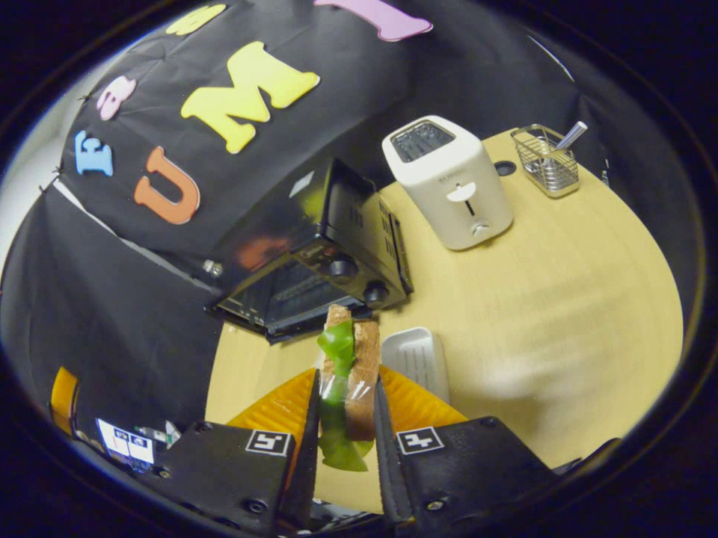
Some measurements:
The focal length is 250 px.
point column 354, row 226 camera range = 306 mm.
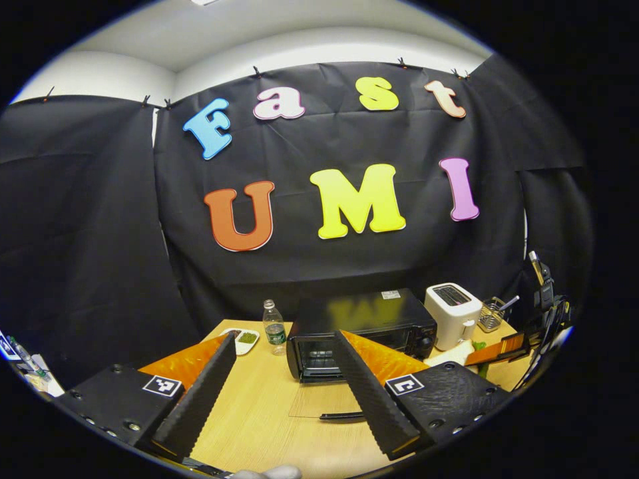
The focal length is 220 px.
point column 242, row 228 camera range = 774 mm.
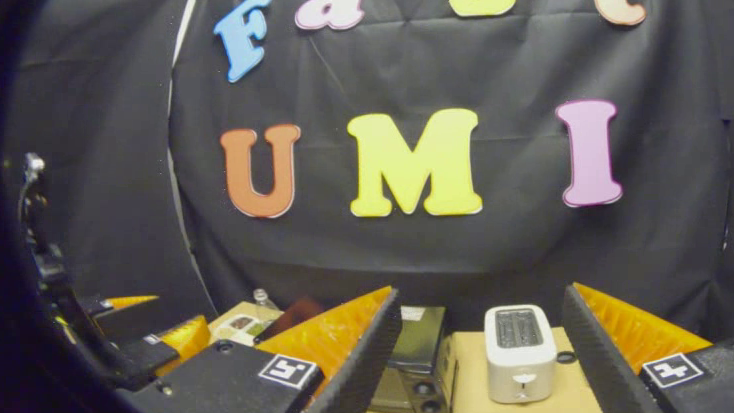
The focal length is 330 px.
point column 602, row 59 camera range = 591 mm.
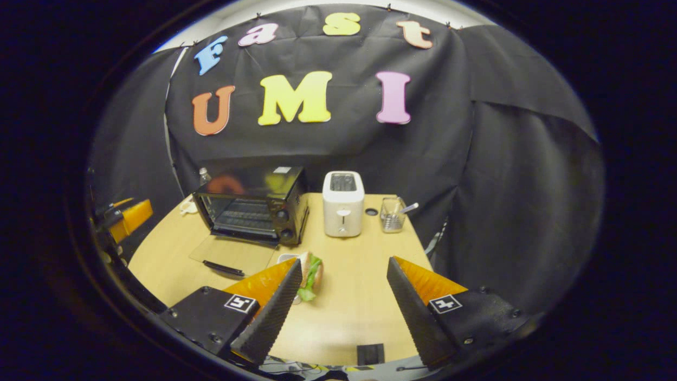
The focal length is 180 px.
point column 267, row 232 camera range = 512 mm.
